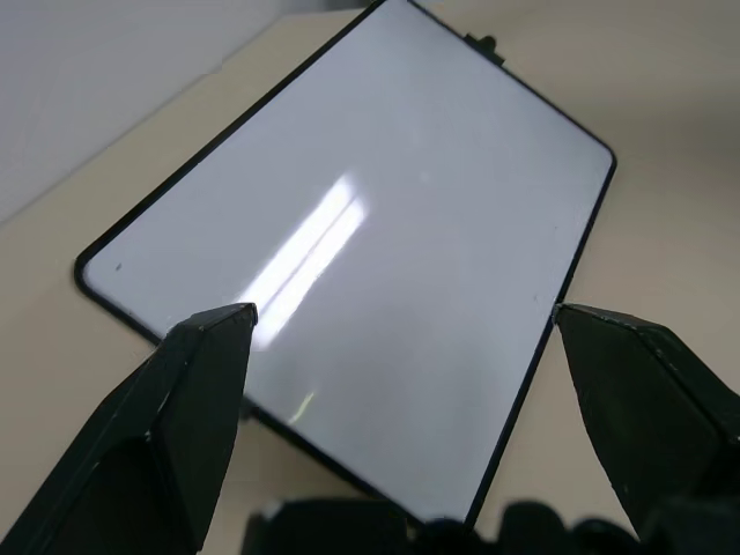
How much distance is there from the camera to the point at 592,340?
0.293 feet

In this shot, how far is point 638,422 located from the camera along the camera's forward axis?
73 millimetres

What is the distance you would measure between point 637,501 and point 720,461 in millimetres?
19

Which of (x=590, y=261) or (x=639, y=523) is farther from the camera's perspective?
(x=590, y=261)

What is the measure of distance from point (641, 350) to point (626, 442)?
0.63 inches

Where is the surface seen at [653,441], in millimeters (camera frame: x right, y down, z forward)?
(44, 25, 69)

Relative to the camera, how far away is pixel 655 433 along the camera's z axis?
0.226ft

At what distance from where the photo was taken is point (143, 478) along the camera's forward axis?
60mm

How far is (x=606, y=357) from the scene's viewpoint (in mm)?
83

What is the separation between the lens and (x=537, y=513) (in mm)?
57

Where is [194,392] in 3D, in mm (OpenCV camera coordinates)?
(-26, 17, 68)

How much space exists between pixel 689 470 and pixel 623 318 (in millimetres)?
28

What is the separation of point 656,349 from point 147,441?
7.5cm

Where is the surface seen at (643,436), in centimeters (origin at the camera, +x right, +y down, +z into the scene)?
(4.3, 2.5, 7.1)

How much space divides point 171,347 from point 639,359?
75 mm

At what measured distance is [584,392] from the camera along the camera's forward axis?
9.2cm

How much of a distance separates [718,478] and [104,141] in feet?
1.25

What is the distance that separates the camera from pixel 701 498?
0.06 metres

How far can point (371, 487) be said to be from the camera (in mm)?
174
